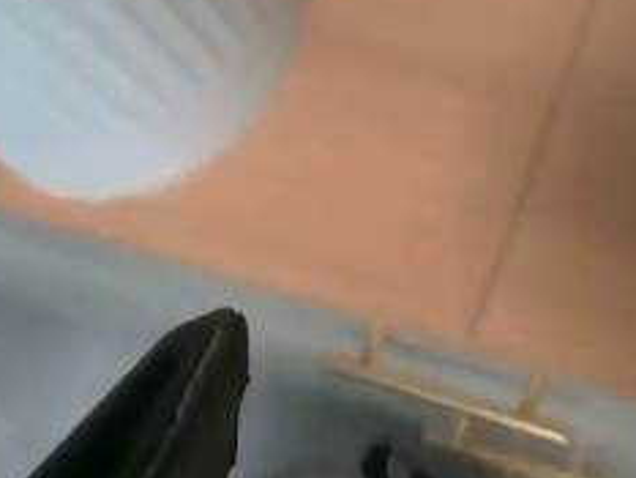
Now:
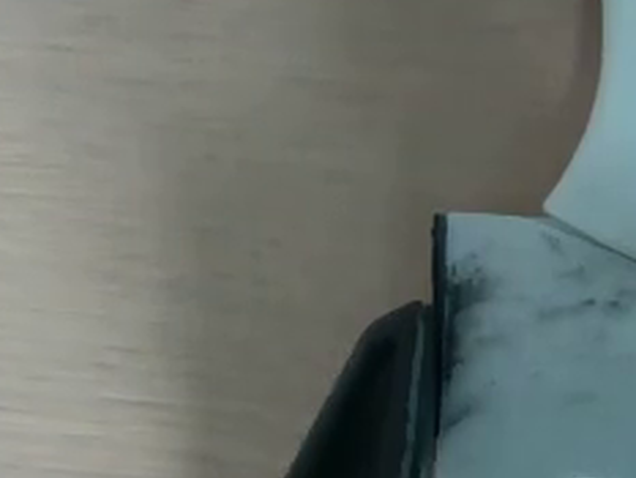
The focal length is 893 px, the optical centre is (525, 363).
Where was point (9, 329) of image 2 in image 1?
[595, 23]
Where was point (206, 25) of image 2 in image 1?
out of view
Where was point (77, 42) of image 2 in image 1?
out of view
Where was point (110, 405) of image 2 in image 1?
[626, 54]
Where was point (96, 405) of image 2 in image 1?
[621, 53]
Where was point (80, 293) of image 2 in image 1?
[625, 15]
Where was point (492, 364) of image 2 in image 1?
out of view
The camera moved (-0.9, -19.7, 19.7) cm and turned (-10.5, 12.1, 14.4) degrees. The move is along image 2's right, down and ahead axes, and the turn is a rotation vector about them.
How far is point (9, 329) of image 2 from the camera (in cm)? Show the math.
Same point in image 1: (595, 23)
Lens distortion: small
With the camera's turn undone = (595, 23) rotated by (10.5, -12.1, -14.4) degrees = (285, -170)
Shift in y = -170 − 329 = -499 px
Pixels from centre = -170 − 363 = -533 px
Depth = (focal length × move down − pixels from centre × move ahead) ÷ shift = (893 × (-19.7) − (-533) × 19.7) ÷ (-499) = (-17592.1 − (-10500.1)) ÷ (-499) = -7092 ÷ (-499) = 14.2 cm
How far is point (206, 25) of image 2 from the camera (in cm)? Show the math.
Same point in image 1: out of view, so can't triangulate
Depth by eye ≈ 14.1 cm
